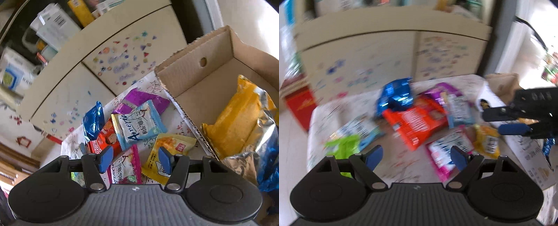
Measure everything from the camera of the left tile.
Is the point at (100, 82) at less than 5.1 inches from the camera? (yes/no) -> no
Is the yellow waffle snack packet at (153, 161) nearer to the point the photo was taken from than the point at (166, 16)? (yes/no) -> yes
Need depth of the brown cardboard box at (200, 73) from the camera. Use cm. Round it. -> 21 centimeters
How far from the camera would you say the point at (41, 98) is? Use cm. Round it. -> 28 centimeters
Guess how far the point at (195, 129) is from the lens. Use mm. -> 135 millimeters
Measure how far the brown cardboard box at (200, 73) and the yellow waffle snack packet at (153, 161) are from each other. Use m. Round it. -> 0.18 meters
